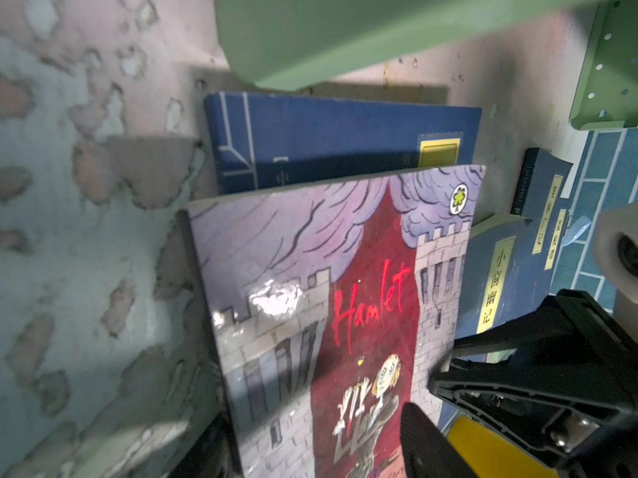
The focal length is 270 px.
In the comparison between the spot at x=488, y=149 and the spot at x=532, y=271, the closer to the camera is the spot at x=488, y=149.
Relative to the camera, the spot at x=111, y=269 sits at a depth of 0.062 m.
The spot at x=443, y=199 appears at a camera distance of 0.109 m.
From the viewpoint, the spot at x=567, y=272 is farther than the spot at x=484, y=351 by approximately 0.459 m.
Between the spot at x=111, y=269 and the spot at x=532, y=271, the distance is 0.459 m.
The depth of the spot at x=440, y=98 is 0.146 m.
